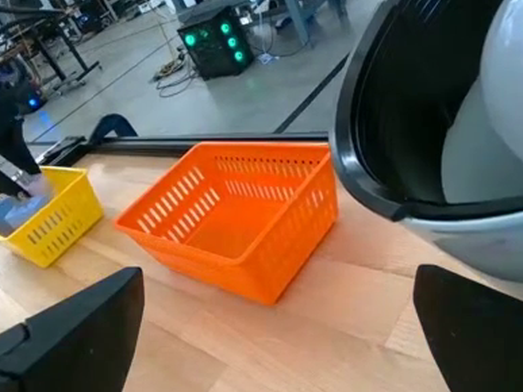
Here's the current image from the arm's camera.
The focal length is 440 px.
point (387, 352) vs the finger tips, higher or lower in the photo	lower
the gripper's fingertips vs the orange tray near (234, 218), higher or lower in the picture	lower
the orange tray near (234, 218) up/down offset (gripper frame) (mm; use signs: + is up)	-82
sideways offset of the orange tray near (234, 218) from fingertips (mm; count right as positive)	-18
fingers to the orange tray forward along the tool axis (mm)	253
